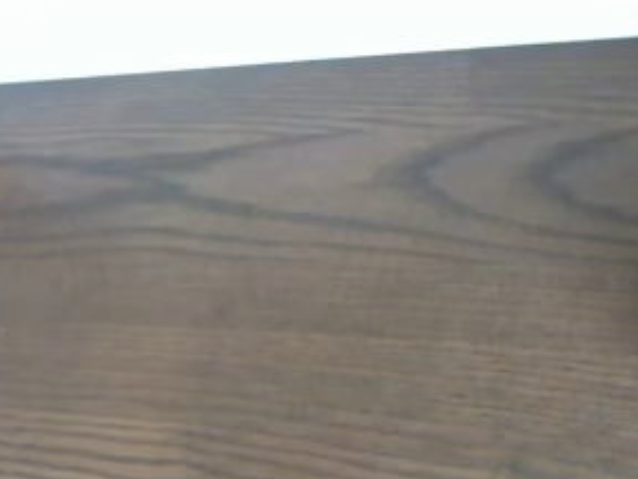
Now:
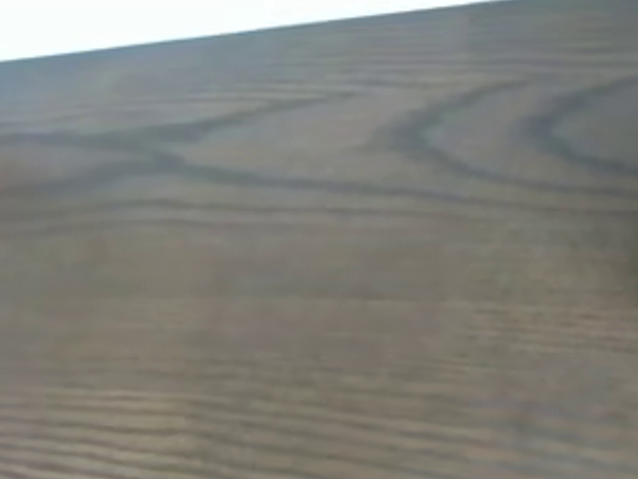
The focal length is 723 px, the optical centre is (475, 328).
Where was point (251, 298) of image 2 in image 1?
[249, 330]
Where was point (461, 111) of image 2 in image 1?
[465, 153]
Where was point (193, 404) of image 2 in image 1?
[186, 435]
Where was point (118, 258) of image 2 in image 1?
[116, 284]
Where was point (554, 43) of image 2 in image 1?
[558, 90]
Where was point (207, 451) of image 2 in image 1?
out of view
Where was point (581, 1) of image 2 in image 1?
[585, 50]
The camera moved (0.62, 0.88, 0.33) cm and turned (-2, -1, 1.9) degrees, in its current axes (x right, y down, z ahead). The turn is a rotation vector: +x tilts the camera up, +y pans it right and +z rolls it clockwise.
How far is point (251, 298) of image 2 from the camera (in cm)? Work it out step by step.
In image 1: (249, 330)
Lens distortion: small
Corrected for the turn = (249, 330) rotated by (2, 1, -1.9) degrees = (262, 312)
Shift in y = 312 - 298 = 14 px
Pixels from centre = 312 - 328 = -16 px
Depth = (focal length * move down - pixels from centre * move ahead) / shift = (723 * 0.88 - (-16) * 0.33) / 14 = (636.24 - (-5.28)) / 14 = 641.52 / 14 = 45.8 cm
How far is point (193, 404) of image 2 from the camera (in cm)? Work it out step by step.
In image 1: (186, 435)
Lens distortion: small
Corrected for the turn = (186, 435) rotated by (2, 1, -1.9) degrees = (205, 418)
Shift in y = 418 - 404 = 14 px
Pixels from centre = 418 - 328 = 90 px
Depth = (focal length * move down - pixels from centre * move ahead) / shift = (723 * 0.88 - 90 * 0.33) / 14 = (636.24 - 29.7) / 14 = 606.54 / 14 = 43.3 cm
